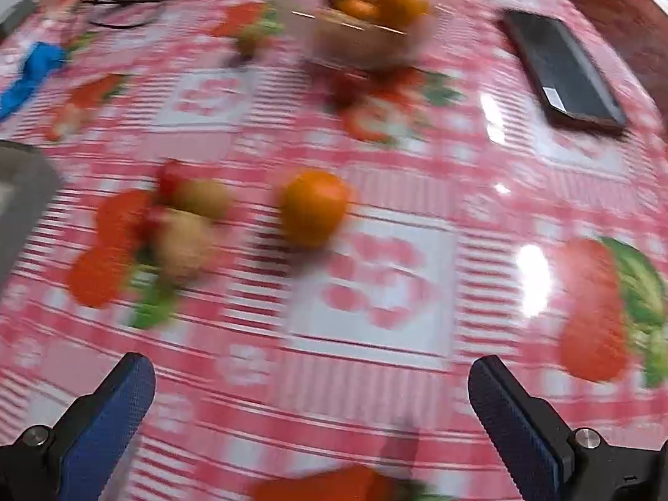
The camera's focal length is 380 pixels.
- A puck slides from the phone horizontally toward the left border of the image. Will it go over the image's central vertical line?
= yes
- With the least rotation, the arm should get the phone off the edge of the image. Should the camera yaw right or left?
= left
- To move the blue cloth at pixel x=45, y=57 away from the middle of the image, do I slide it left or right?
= left
